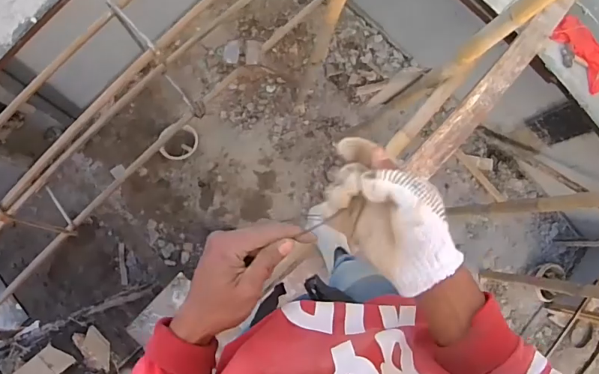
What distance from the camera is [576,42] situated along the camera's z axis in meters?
1.653

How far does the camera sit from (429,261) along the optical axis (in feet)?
1.321

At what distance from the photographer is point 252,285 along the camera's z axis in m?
0.422

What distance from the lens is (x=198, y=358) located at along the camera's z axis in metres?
0.424

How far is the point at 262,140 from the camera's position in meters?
3.603

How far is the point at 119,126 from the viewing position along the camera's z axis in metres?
3.328

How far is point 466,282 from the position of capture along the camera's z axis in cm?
43.1

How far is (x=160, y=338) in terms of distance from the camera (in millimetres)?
415

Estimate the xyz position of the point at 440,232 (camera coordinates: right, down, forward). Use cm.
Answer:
(12.7, 4.3, 40.4)

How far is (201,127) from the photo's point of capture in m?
3.575
